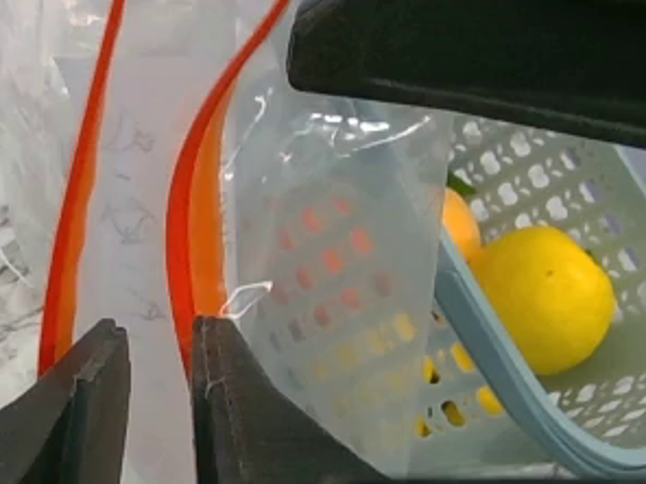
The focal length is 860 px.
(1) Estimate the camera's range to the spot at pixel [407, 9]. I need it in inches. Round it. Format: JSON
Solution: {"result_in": 6}
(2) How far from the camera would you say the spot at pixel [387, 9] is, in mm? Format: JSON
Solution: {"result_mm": 145}
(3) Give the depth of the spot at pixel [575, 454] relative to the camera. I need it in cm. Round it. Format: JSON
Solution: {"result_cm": 36}
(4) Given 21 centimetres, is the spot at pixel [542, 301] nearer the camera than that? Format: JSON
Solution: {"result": false}
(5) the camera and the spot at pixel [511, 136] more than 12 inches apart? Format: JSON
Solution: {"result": true}
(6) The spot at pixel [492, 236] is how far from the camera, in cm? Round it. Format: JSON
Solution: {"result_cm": 56}
